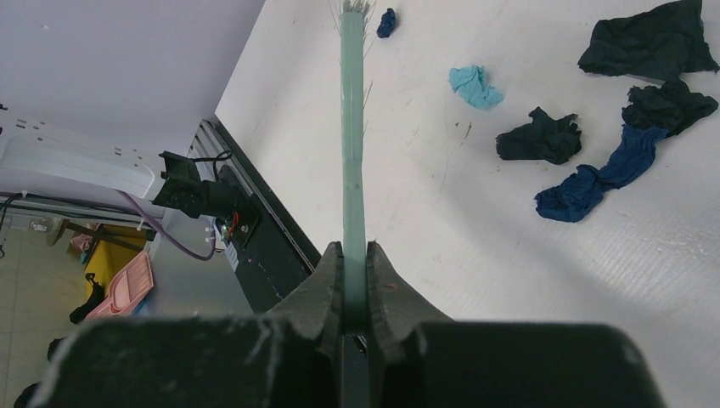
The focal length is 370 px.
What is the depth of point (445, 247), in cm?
37.2
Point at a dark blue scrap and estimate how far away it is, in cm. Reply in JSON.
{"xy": [568, 200], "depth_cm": 28.4}
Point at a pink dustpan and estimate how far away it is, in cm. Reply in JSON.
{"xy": [131, 285], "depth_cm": 92.4}
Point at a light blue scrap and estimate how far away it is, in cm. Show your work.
Position in the image: (480, 95)
Opposite edges: (461, 68), (488, 108)
Span in pixels = √((488 - 461)² + (108 - 68)²) = 48 px
Physical span ≈ 4.8 cm
Depth = focal length · physical span / span in pixels = 370 · 4.8 / 48 = 37.0 cm
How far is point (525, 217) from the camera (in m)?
0.324
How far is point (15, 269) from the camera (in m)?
2.790
